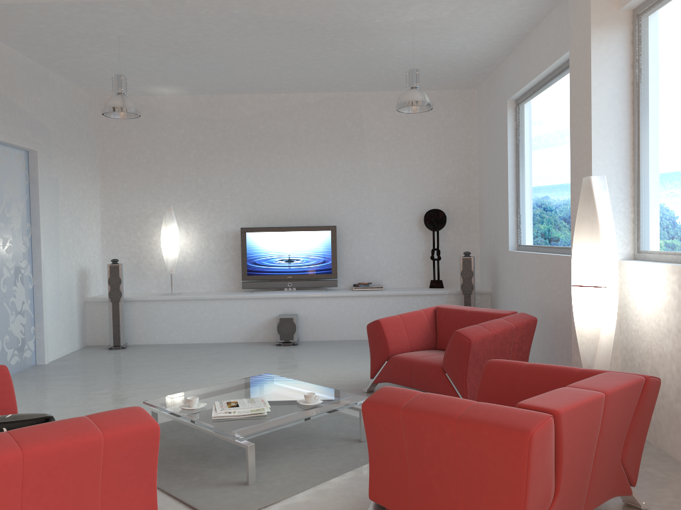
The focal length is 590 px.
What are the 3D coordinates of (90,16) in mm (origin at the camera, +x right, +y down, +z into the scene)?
(-2321, -2210, 5466)

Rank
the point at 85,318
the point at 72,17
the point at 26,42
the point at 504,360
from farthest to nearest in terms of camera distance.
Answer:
the point at 85,318 > the point at 26,42 > the point at 72,17 > the point at 504,360

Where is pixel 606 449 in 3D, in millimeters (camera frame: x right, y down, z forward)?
(1174, 861, 2600)

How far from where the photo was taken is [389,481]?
2.75m

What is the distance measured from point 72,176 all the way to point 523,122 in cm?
570

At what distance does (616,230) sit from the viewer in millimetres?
4300

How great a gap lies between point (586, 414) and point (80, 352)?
677cm

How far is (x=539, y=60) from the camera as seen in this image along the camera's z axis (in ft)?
19.4

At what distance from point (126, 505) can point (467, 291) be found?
5.81 meters

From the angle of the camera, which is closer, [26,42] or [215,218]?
[26,42]

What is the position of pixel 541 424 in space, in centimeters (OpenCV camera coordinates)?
(74, 62, 217)

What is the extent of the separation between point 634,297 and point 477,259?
14.8ft

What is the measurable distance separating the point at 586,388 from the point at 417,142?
638 cm

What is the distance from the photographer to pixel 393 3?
5.30 metres

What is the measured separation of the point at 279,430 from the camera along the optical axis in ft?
14.1

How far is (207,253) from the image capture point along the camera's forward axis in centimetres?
860

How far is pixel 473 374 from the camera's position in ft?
14.7

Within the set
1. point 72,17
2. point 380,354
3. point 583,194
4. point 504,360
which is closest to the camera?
point 504,360

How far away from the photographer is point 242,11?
213 inches

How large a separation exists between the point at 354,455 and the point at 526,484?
178 centimetres

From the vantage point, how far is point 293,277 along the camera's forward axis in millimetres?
8365

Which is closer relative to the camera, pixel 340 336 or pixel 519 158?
pixel 519 158

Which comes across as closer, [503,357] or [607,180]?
[607,180]
